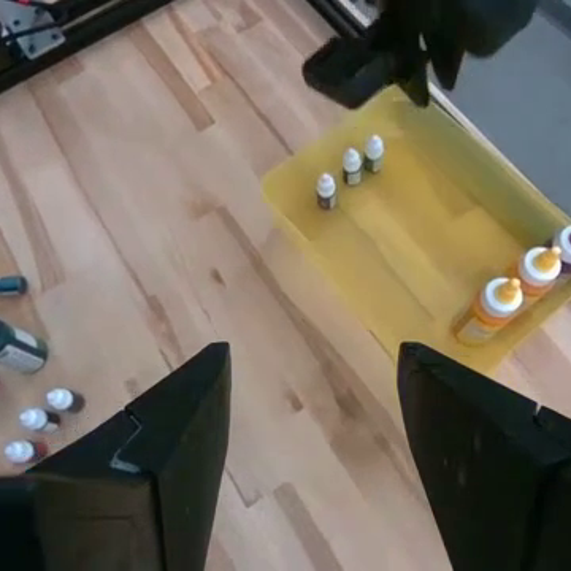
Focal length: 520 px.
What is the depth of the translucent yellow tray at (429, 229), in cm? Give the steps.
Real size: about 19.3 cm
Opposite edges: (350, 300), (500, 163)
Apparent size = sqrt((500 - 350)^2 + (300 - 163)^2) = 203 px
Distance = focal length * real size / apparent size = 520 * 19.3 / 203 = 49.4 cm
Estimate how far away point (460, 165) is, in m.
0.519
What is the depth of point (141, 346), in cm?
49.9
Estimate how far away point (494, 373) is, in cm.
45.9
